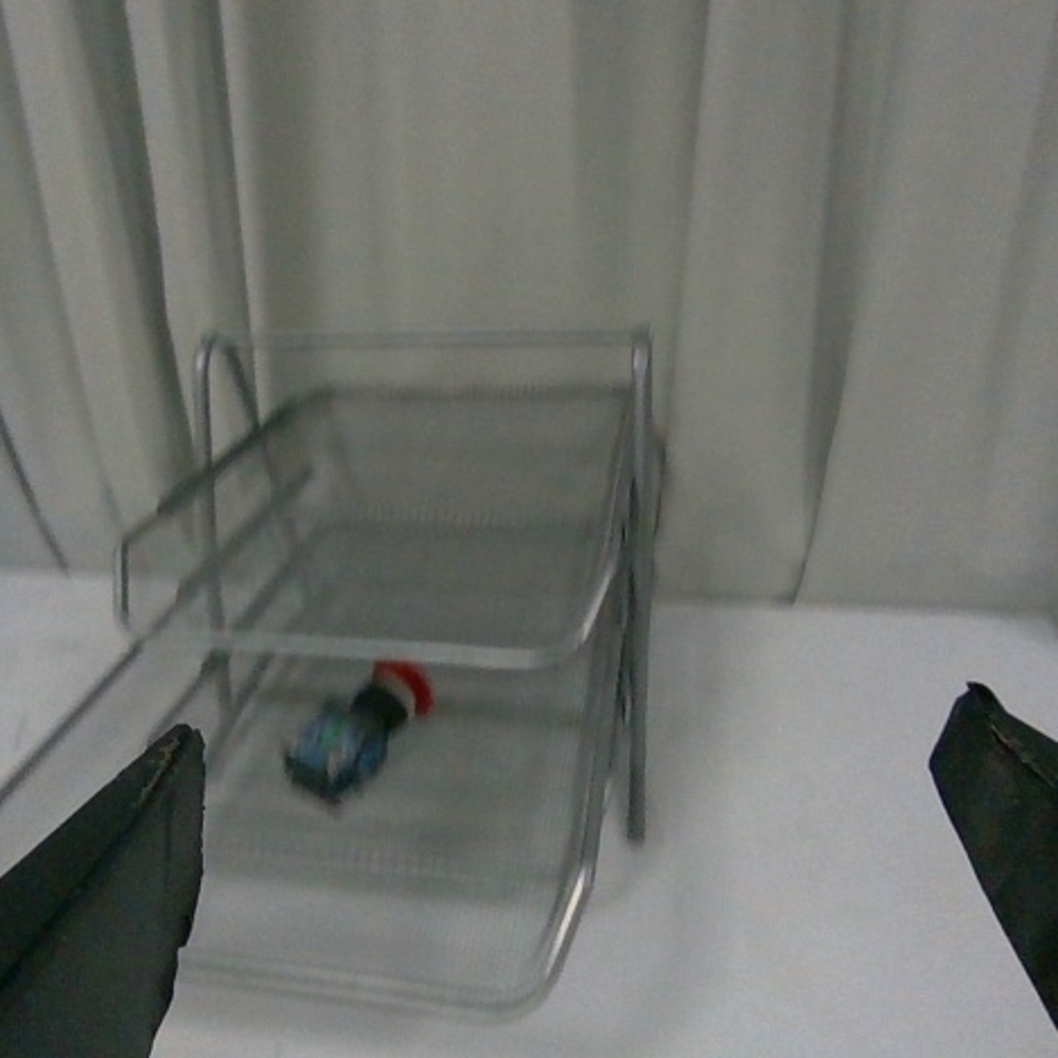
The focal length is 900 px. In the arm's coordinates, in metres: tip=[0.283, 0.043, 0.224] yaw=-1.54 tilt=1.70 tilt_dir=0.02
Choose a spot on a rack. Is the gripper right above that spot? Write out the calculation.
Rack: at (576, 878)
Where the gripper would land: below the image
Gap right in the image ≈ 0.024 m
Gap up in the image ≈ 0.177 m
Image right, in the arm's axes = (cos(yaw), sin(yaw)) = (cos(-1.54), sin(-1.54)) = (0.031, -1.000)
Image up, in the arm's axes = (-sin(yaw), cos(yaw)) = (1.000, 0.031)
Move = gap right × image right + gap up × image up = 0.024 × (0.031, -1.000) + 0.177 × (1.000, 0.031) = (0.178, -0.019) m
Target = tip + move = (0.283, 0.043) + (0.178, -0.019) = (0.461, 0.024) m
Distance to move = √(0.178² + (-0.019)²) = 0.179 m
Lined up (within 0.02 m)? 0.179 ≥ 0.02, so no
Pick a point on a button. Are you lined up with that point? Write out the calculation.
Button: at (402, 686)
Where the gripper would land: below the image
Gap right in the image ≈ -0.049 m
Gap up in the image ≈ 0.315 m
Image right, in the arm's axes = (cos(yaw), sin(yaw)) = (cos(-1.54), sin(-1.54)) = (0.031, -1.000)
Image up, in the arm's axes = (-sin(yaw), cos(yaw)) = (1.000, 0.031)
Move = gap right × image right + gap up × image up = -0.049 × (0.031, -1.000) + 0.315 × (1.000, 0.031) = (0.313, 0.059) m
Target = tip + move = (0.283, 0.043) + (0.313, 0.059) = (0.596, 0.102) m
Distance to move = √(0.313² + 0.059²) = 0.319 m
Lined up (within 0.02 m)? 0.319 ≥ 0.02, so no
